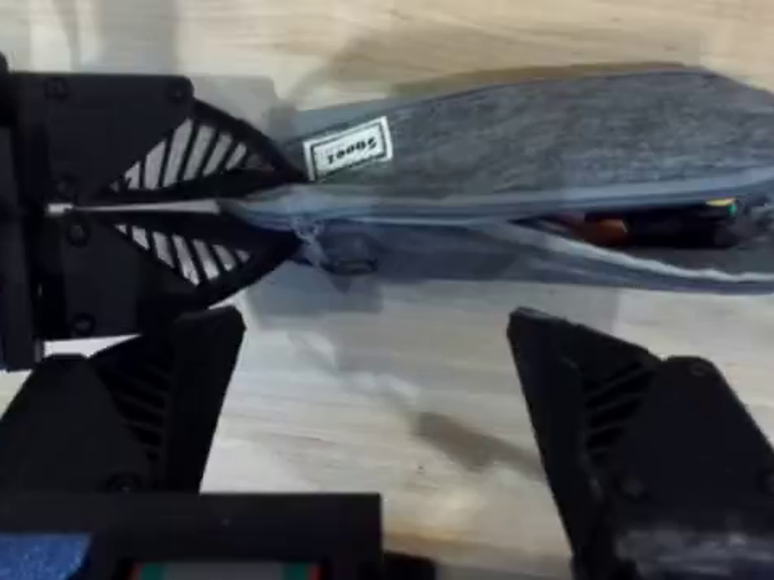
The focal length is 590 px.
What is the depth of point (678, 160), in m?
0.196
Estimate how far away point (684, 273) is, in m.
0.201
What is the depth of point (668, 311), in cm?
29.9
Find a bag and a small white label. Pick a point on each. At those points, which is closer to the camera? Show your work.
Bag: pixel (610, 178), depth ≈ 19.2 cm
Small white label: pixel (352, 147), depth ≈ 24.2 cm
Depths: 19.2 < 24.2
Closer to the camera: bag
